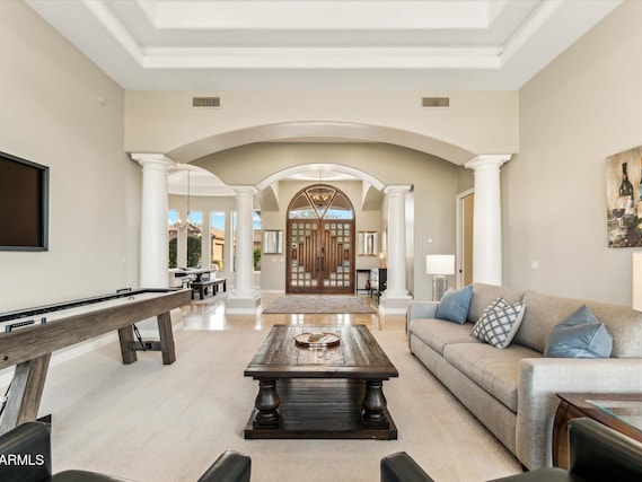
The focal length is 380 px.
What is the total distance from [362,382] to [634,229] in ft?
9.07

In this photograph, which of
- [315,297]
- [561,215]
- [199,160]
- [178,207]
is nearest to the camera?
[561,215]

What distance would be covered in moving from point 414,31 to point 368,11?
22.5 inches

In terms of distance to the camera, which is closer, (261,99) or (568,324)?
(568,324)

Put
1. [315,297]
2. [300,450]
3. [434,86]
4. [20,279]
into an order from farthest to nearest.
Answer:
[315,297], [434,86], [20,279], [300,450]

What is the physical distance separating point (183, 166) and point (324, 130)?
3.82 meters

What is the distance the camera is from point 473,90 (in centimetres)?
540

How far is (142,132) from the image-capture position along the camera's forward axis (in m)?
5.43

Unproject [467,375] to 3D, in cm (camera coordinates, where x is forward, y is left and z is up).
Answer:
(278, -108, -99)

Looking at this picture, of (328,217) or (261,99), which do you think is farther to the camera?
(328,217)

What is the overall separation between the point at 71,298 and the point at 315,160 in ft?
16.2

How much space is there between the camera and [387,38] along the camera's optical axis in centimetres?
449

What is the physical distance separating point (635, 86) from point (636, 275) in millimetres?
2273

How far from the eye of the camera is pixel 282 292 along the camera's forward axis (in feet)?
38.5

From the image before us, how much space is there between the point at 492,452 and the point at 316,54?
446 cm

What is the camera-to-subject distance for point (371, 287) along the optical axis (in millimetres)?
10981

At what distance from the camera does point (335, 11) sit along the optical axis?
423 centimetres

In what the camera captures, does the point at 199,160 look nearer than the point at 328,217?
Yes

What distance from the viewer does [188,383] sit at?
349 cm

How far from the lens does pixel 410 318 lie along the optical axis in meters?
4.59

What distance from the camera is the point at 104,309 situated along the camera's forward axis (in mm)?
2880

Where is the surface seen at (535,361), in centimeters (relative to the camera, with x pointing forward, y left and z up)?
(204, -116, -65)

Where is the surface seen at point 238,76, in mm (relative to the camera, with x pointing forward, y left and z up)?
(4969, 1078, 2157)
